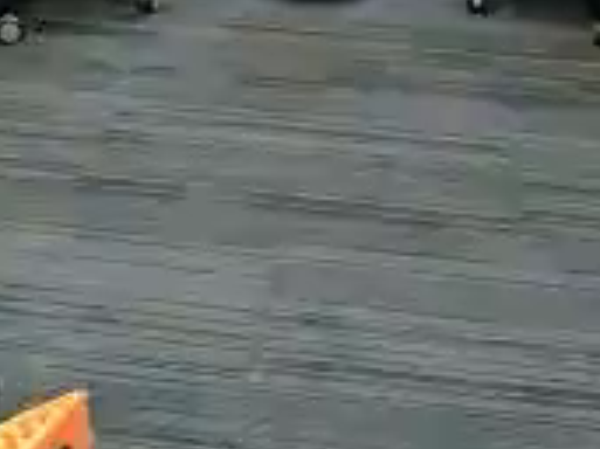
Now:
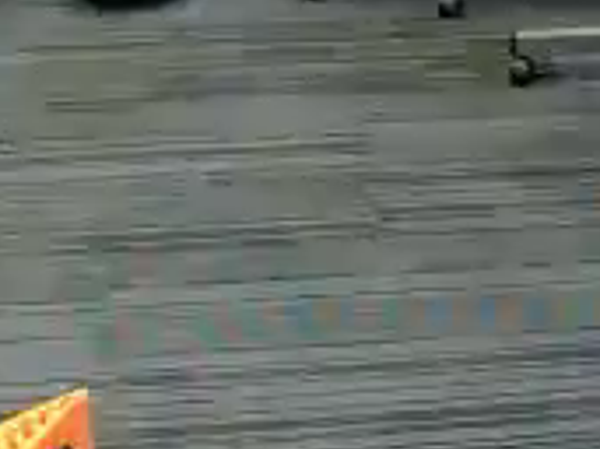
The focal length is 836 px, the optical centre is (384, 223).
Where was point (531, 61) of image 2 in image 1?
out of view
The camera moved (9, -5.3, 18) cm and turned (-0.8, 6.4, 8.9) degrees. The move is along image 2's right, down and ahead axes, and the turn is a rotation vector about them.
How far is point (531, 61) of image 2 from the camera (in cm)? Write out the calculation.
Match in image 1: out of view, so can't triangulate
Depth by eye ≈ 186.3 cm
